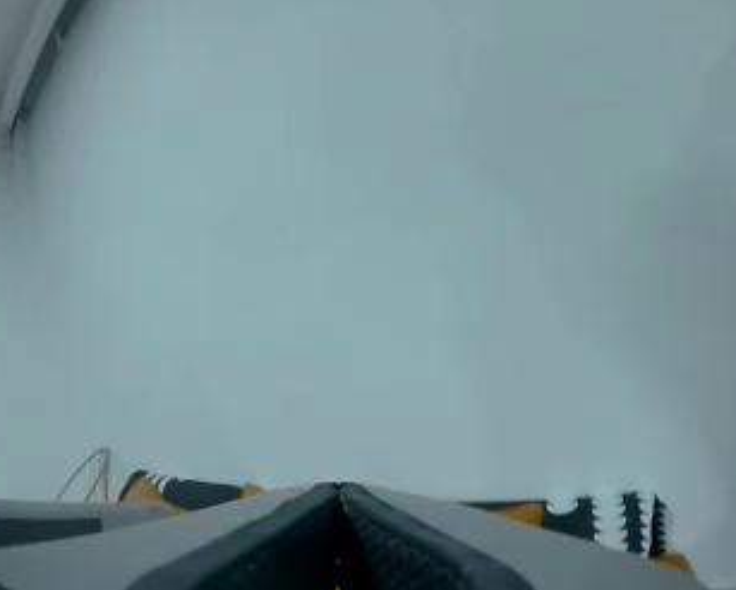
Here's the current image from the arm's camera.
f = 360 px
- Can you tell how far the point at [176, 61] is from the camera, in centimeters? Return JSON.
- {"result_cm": 82.7}
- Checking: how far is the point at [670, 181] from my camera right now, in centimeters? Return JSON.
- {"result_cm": 38.0}
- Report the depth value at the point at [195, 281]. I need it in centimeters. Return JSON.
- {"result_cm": 85.1}
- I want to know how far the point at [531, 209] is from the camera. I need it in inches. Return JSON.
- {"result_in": 18.7}
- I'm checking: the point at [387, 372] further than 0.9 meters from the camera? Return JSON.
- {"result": false}
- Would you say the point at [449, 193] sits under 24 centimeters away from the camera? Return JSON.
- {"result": false}
